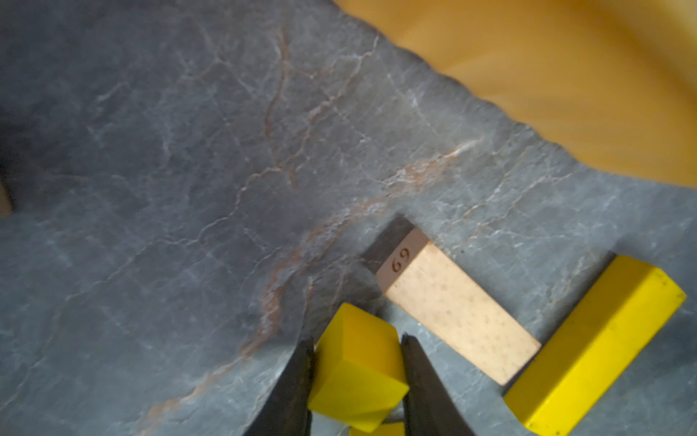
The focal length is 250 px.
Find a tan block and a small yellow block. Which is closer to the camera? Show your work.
Tan block: at (456, 306), depth: about 9.3 cm
Small yellow block: at (358, 366), depth: about 7.1 cm
Comparison: 7.1 < 9.3
Closer: small yellow block
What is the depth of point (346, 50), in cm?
7.8
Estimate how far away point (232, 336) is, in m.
0.10
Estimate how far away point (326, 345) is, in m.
0.09
